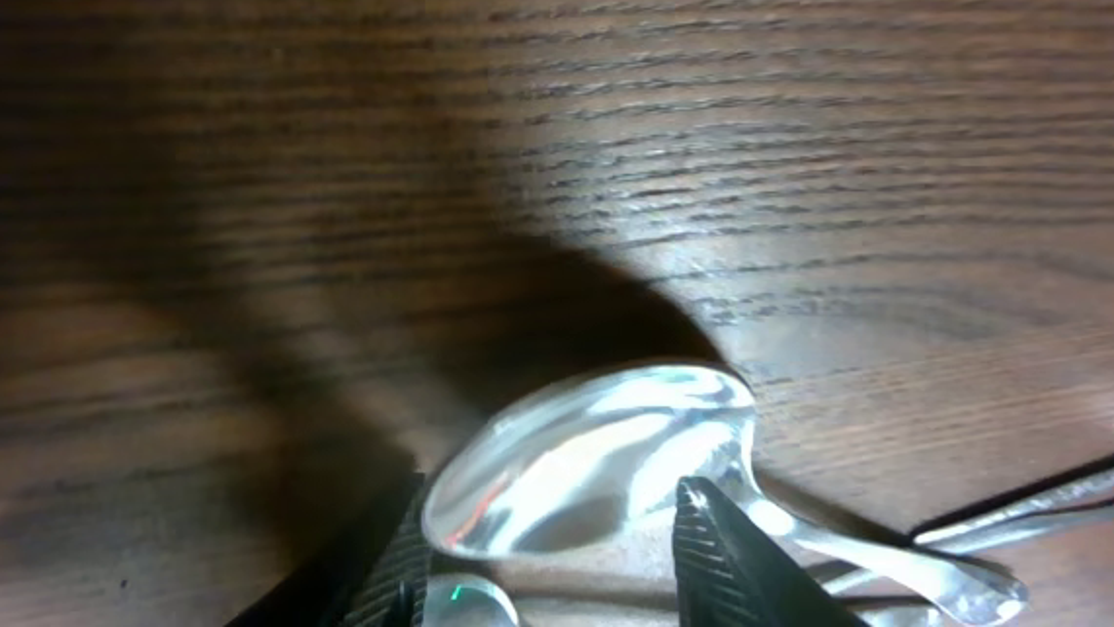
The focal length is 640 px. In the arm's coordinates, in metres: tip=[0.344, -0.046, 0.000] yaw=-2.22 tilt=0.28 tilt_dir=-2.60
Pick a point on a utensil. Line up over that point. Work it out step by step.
Utensil: pixel (564, 473)
Spot straight below the gripper: (534, 477)
Error right in the image ≈ 0.004 m
Error up in the image ≈ -0.001 m
Image right, in the arm's axes = (cos(yaw), sin(yaw)) = (cos(-2.22), sin(-2.22)) = (-0.605, -0.797)
Image up, in the arm's axes = (-sin(yaw), cos(yaw)) = (0.797, -0.605)
Move = error right · image right + error up · image up = 0.004 · (-0.605, -0.797) + (-0.001) · (0.797, -0.605) = (-0.003, -0.003) m
Target = tip + move = (0.344, -0.046) + (-0.003, -0.003) = (0.341, -0.049) m
Distance to move = √((-0.003)² + (-0.003)²) = 0.004 m
Lined up before the move (within 0.02 m)? 0.004 < 0.02, so yes
